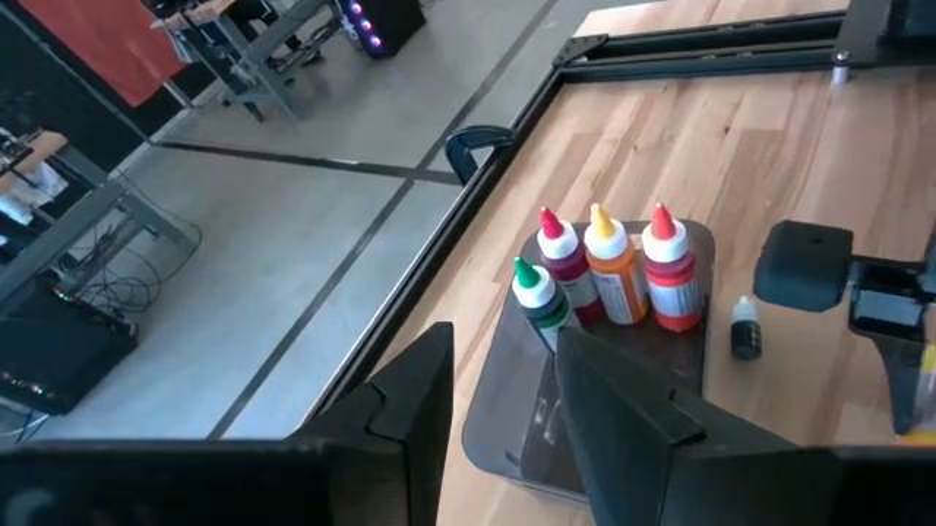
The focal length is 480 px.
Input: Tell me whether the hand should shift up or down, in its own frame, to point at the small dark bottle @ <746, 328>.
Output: down
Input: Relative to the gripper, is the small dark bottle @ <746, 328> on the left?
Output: no
